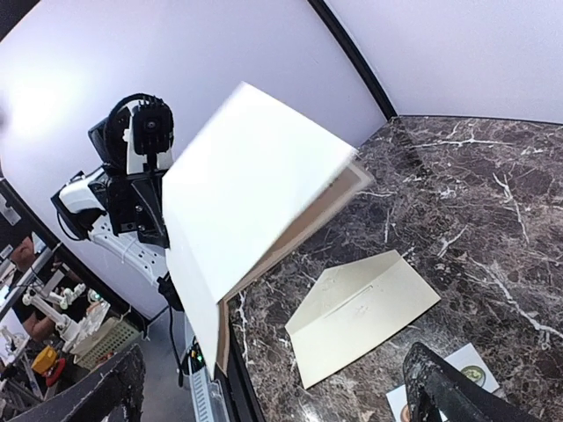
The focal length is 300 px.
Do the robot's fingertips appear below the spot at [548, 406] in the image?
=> No.
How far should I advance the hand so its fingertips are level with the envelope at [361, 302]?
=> 26.1 centimeters.
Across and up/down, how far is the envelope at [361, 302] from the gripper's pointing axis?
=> 12.9 centimeters right, then 21.7 centimeters down.
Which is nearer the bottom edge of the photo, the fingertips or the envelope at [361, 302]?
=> The fingertips.
